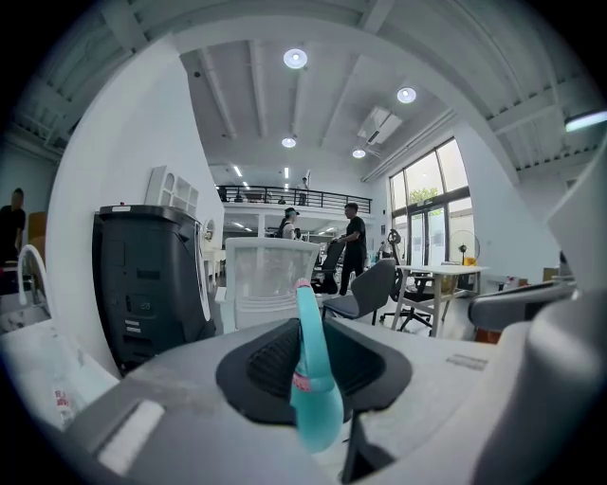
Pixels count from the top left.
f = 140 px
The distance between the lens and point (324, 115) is 3.794 m.
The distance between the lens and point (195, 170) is 2.143 m.
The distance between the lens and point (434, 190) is 3.244 m.
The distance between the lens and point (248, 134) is 4.759 m.
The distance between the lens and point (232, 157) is 5.026 m.
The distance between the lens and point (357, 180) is 5.808 m.
